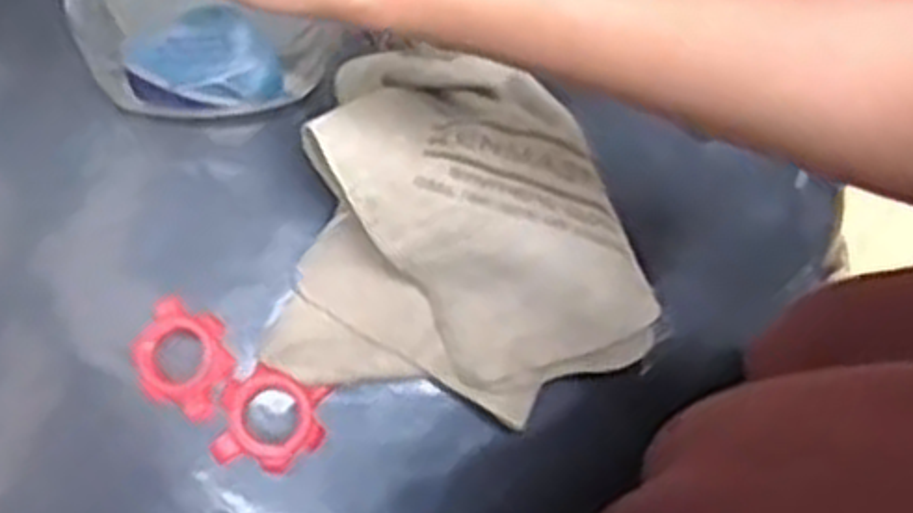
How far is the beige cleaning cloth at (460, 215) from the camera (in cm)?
53.4
